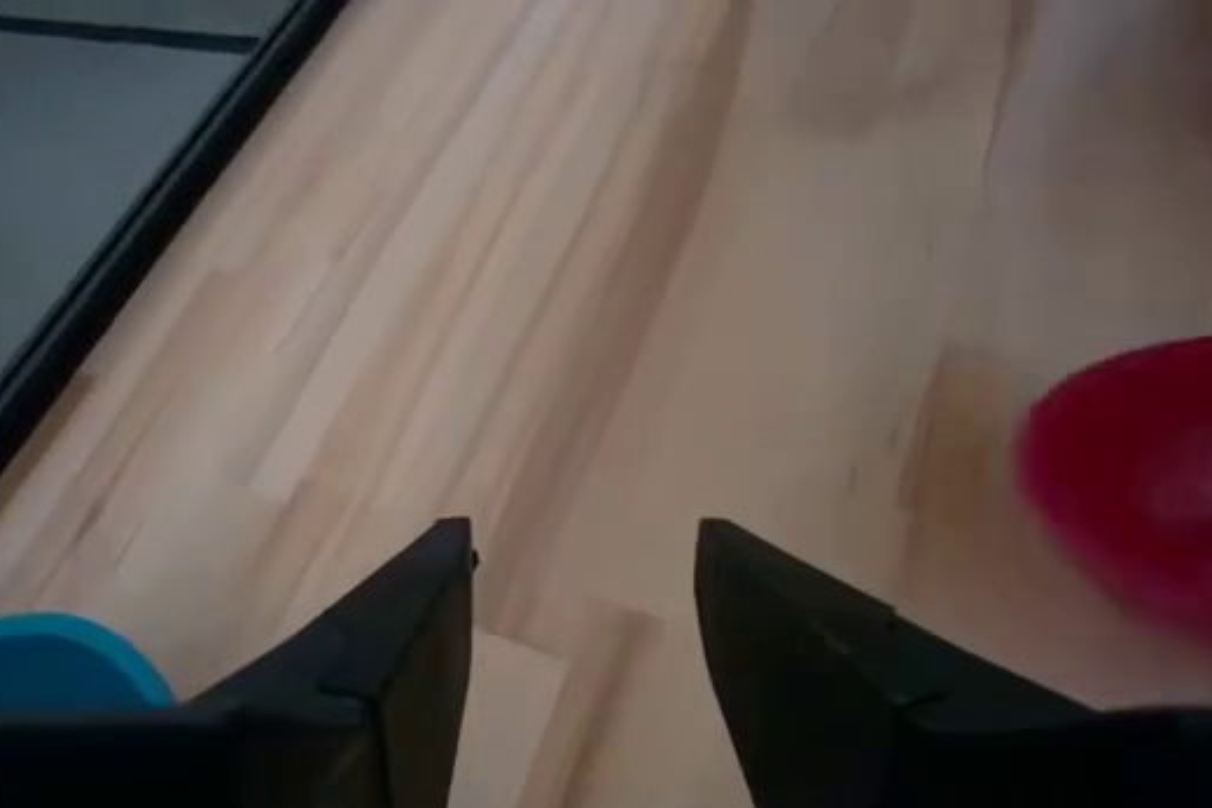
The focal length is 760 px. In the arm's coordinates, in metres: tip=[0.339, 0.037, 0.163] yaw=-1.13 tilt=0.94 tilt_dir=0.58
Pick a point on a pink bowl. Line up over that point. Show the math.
Pink bowl: at (1157, 475)
Where the gripper would land: (663, 761)
Offset right in the image ~ 0.164 m
Offset up in the image ~ 0.074 m
Image right, in the arm's axes = (cos(yaw), sin(yaw)) = (cos(-1.13), sin(-1.13)) = (0.427, -0.904)
Image up, in the arm's axes = (-sin(yaw), cos(yaw)) = (0.904, 0.427)
Move = offset right * image right + offset up * image up = 0.164 * (0.427, -0.904) + 0.074 * (0.904, 0.427) = (0.137, -0.117) m
Target = tip + move = (0.339, 0.037) + (0.137, -0.117) = (0.476, -0.080) m
Length of the move = sqrt(0.137**2 + (-0.117)**2) = 0.180 m
Lined up before the move (within 0.02 m)? 0.180 >= 0.02, so no
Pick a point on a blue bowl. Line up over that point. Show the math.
Blue bowl: at (12, 664)
Where the gripper would land: (663, 761)
Offset right in the image ~ -0.211 m
Offset up in the image ~ 0.028 m
Image right, in the arm's axes = (cos(yaw), sin(yaw)) = (cos(-1.13), sin(-1.13)) = (0.427, -0.904)
Image up, in the arm's axes = (-sin(yaw), cos(yaw)) = (0.904, 0.427)
Move = offset right * image right + offset up * image up = -0.211 * (0.427, -0.904) + 0.028 * (0.904, 0.427) = (-0.065, 0.203) m
Target = tip + move = (0.339, 0.037) + (-0.065, 0.203) = (0.274, 0.240) m
Length of the move = sqrt((-0.065)**2 + 0.203**2) = 0.213 m
Lined up before the move (within 0.02 m)? 0.213 >= 0.02, so no
